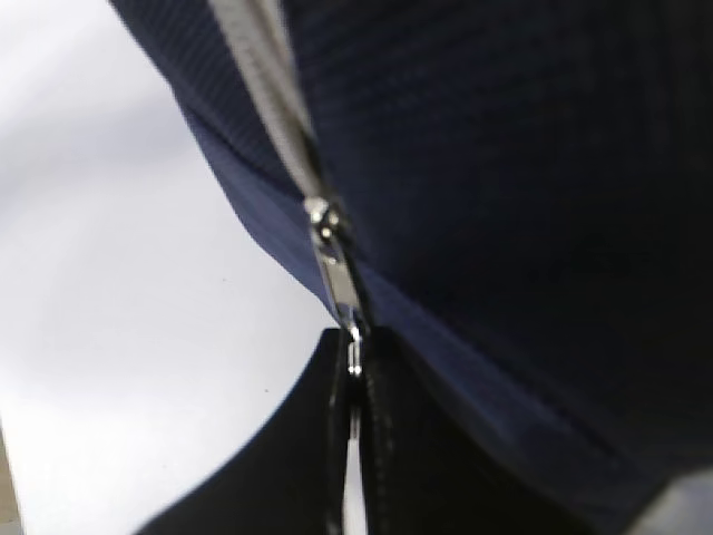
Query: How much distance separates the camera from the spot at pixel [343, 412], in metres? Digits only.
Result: 0.088
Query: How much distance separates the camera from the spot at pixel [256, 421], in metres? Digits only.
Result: 0.176
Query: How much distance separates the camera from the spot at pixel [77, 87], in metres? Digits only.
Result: 0.274
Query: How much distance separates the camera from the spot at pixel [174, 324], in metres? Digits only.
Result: 0.195
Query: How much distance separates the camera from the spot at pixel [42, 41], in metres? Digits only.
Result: 0.300
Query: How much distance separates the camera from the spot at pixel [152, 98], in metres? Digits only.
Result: 0.260
